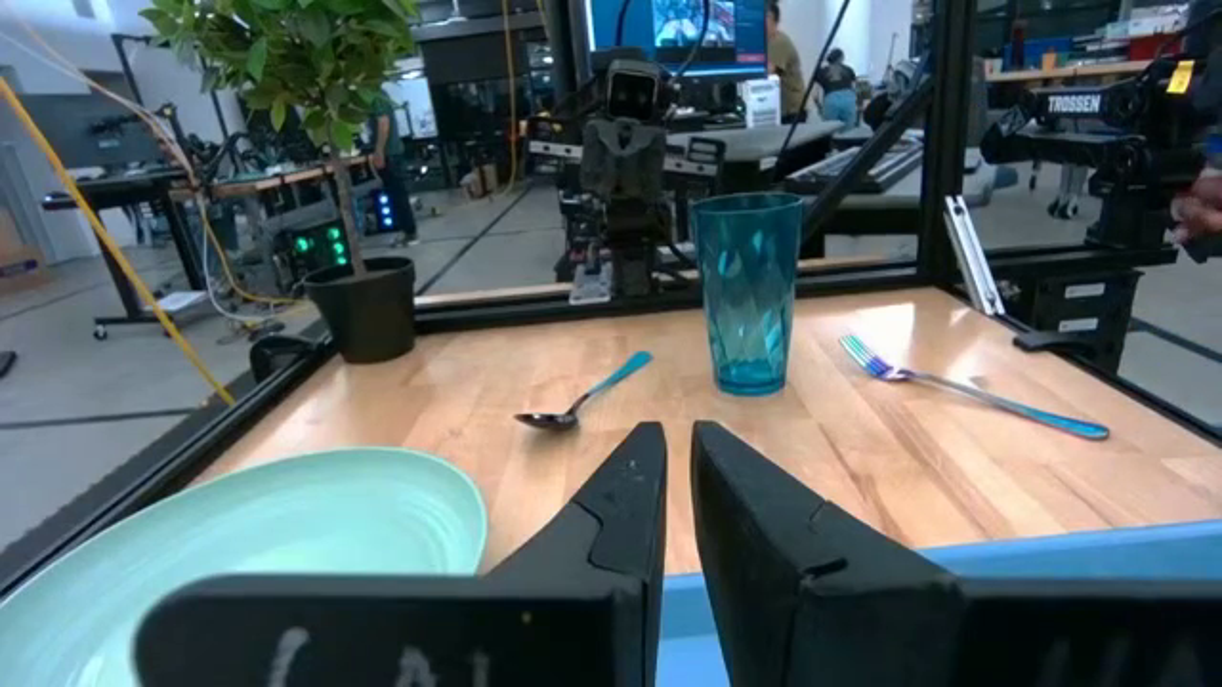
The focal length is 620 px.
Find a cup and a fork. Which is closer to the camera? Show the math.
Cup: pixel (745, 222), depth ≈ 46.2 cm
Fork: pixel (888, 373), depth ≈ 53.1 cm
Comparison: 46.2 < 53.1
Closer to the camera: cup
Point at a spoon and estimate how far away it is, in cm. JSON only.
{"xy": [545, 420], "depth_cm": 48.4}
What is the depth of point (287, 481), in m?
0.426
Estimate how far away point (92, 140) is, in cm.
366.2
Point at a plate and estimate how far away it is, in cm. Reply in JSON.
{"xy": [358, 512], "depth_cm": 41.3}
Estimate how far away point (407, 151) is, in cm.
536.9
